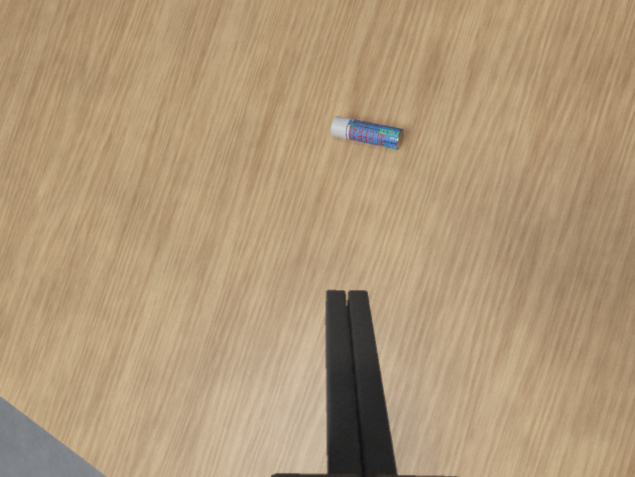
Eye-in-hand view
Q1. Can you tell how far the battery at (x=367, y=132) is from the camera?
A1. About 27.7 cm.

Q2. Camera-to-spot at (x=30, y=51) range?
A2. About 45.4 cm.

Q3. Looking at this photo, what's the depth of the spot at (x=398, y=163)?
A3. About 28.0 cm.

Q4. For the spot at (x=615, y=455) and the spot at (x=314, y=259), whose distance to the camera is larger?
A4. The spot at (x=314, y=259).

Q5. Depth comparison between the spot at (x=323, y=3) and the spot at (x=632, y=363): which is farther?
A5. The spot at (x=323, y=3).

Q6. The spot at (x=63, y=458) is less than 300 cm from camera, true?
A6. Yes.

